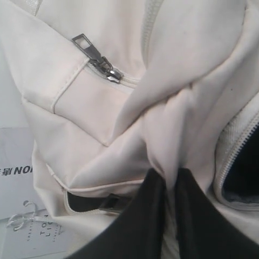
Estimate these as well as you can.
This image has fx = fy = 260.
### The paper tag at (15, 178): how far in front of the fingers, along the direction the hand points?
0.081 metres along the approach axis.

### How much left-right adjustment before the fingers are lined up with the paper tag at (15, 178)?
Estimate: 0.120 metres to the left.

